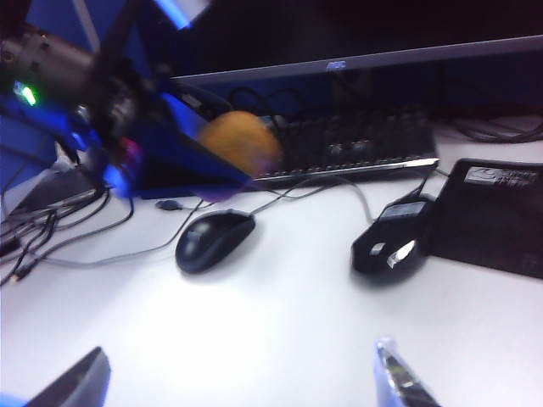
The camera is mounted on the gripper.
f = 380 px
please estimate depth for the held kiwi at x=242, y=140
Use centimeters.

27.7

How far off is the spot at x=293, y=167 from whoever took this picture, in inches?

21.0

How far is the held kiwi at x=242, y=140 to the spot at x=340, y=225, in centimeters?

21.3

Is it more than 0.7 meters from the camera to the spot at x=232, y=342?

No.

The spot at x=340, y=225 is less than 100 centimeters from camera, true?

Yes.

